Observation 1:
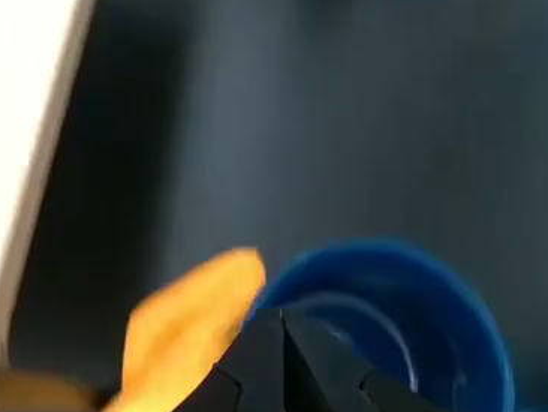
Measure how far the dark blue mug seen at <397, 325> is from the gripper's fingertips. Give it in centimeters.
14.7 centimeters.
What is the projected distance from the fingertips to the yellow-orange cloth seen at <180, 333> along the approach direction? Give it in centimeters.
11.8 centimeters.
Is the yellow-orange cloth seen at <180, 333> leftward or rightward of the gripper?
Left.
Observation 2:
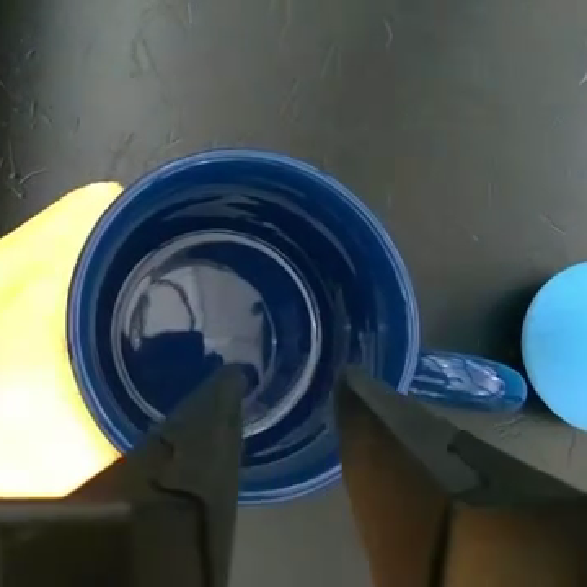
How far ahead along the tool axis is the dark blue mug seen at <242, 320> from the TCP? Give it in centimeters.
12.5 centimeters.
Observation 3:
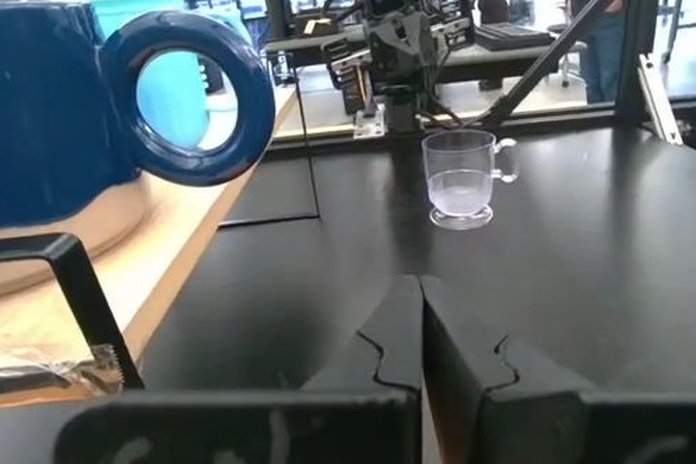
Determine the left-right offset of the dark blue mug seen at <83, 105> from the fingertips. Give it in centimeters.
11.0 centimeters to the left.
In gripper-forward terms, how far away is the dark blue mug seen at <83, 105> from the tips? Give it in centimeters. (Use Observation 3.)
5.8 centimeters.
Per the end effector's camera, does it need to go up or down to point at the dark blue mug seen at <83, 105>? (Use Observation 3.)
Up.
